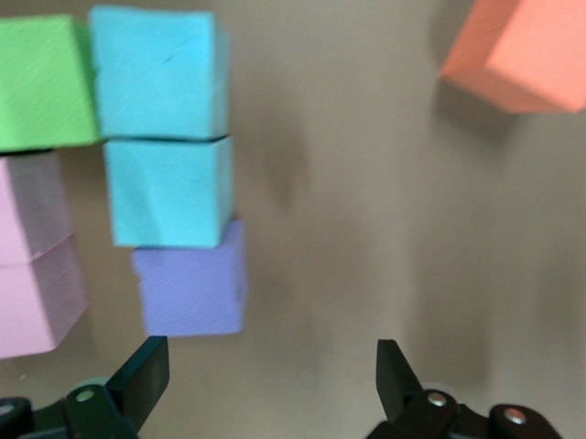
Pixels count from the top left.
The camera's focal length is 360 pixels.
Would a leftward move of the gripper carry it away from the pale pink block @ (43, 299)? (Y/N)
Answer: N
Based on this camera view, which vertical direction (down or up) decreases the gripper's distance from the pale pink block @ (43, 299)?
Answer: up
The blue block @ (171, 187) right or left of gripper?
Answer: left
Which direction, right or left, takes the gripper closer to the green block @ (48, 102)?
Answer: left
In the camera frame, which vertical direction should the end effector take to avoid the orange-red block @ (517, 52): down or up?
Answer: down
